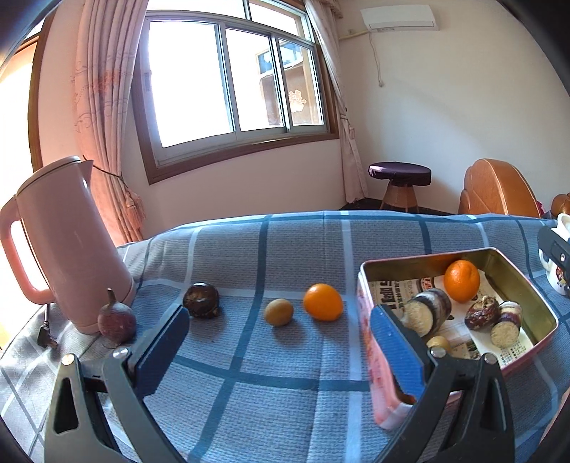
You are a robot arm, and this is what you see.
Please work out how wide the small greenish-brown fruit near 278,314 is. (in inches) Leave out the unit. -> 1.1
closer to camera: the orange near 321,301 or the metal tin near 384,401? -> metal tin
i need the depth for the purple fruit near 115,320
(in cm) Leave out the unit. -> 18.1
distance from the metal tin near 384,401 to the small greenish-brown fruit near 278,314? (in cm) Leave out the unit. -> 12.7
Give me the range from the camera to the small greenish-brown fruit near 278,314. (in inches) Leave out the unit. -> 7.9
